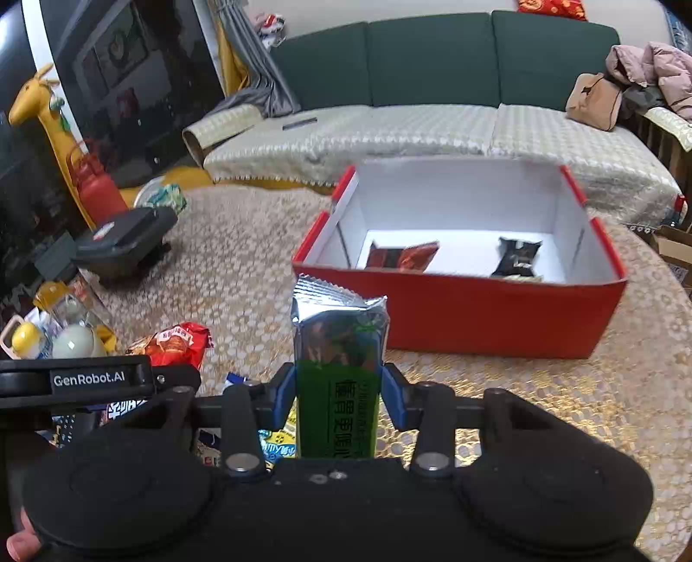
- Could you estimate how far pixel x=504, y=85 is from the camera? Round it. Spell it out.
- one hundred five centimetres
- Work out how far pixel x=385, y=220 is from the camera's viewpoint. Round it. Spell it out.
- forty-four centimetres
- What's the spatial distance between pixel x=385, y=220 and pixel x=273, y=170? Round it. Spell it out.
- ninety-four centimetres
- Given pixel x=406, y=126 and pixel x=273, y=170, return the one closer to the camera.
- pixel x=406, y=126
